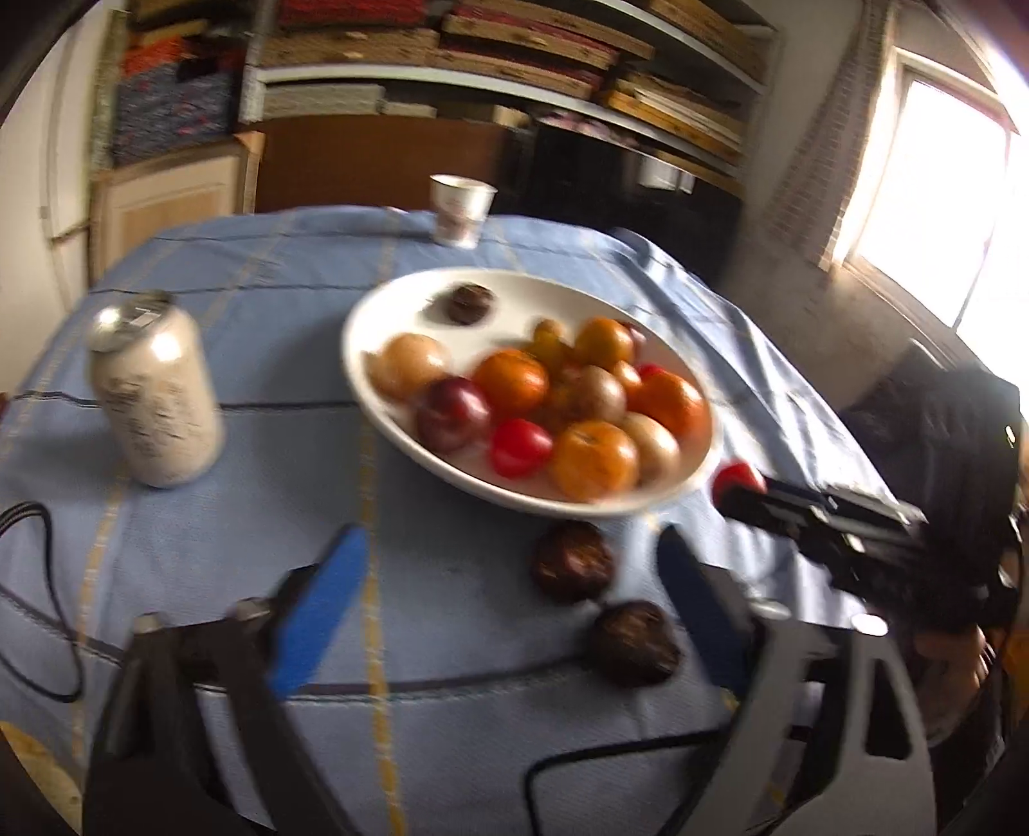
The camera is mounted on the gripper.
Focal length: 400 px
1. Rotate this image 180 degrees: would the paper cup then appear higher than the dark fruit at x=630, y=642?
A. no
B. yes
A. no
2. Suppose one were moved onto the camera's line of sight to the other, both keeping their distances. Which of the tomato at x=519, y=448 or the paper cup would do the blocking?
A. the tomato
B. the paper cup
A. the tomato
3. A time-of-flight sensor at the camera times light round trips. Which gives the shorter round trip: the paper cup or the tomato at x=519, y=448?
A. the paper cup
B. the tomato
B. the tomato
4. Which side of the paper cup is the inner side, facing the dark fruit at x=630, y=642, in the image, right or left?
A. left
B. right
B. right
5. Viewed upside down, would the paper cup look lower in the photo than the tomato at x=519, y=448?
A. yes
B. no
A. yes
